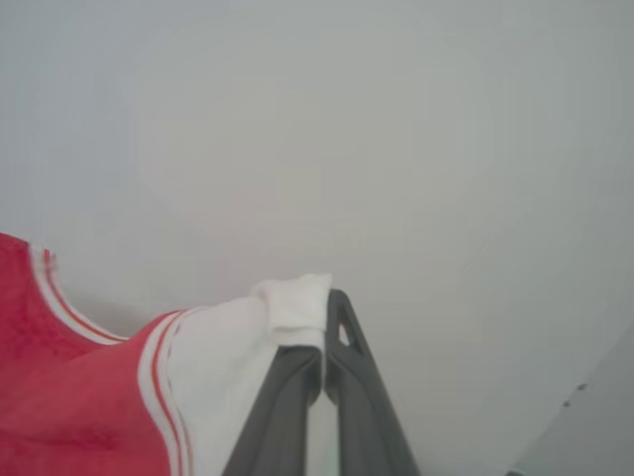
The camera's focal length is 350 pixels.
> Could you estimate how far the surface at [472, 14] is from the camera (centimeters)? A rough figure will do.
27 cm
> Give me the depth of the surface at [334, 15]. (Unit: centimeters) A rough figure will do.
30 cm
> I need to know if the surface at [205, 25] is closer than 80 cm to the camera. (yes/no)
Yes
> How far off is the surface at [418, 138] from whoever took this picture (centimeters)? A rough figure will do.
32 cm
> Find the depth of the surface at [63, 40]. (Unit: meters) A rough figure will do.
0.39 m
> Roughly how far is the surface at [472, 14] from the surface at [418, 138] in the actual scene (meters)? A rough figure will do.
0.10 m
